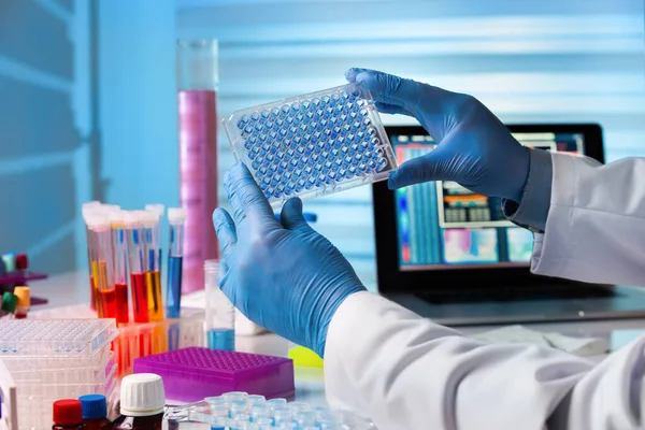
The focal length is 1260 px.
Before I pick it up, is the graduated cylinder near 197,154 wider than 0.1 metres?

no

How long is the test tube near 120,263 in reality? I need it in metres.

0.11 metres

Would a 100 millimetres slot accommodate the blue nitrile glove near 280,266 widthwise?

yes

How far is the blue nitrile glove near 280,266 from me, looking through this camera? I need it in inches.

39 inches

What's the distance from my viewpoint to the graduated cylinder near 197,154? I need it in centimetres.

161 centimetres

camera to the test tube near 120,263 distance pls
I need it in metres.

1.24 metres

